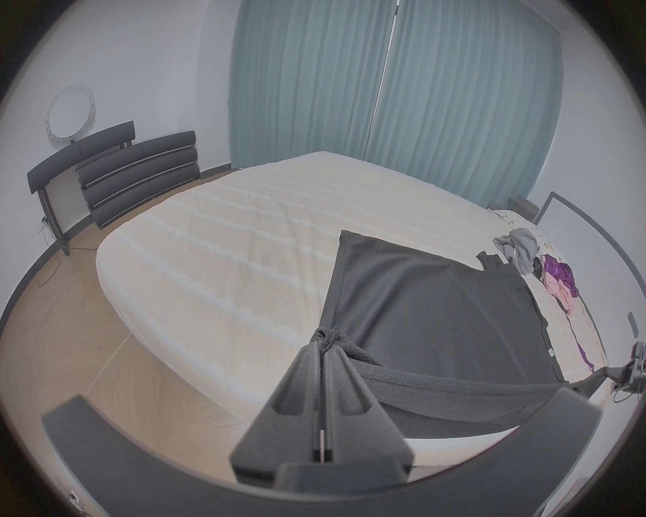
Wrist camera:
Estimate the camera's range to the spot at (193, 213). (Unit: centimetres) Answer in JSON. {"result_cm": 33.9}
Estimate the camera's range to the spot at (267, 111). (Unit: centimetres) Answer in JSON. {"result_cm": 142.2}
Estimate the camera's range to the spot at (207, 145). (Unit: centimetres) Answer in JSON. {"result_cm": 153.0}
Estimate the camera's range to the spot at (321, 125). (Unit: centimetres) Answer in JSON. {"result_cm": 137.8}
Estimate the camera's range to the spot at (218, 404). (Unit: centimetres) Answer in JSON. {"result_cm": 14.0}
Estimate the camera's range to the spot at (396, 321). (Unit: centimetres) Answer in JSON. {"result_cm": 21.9}
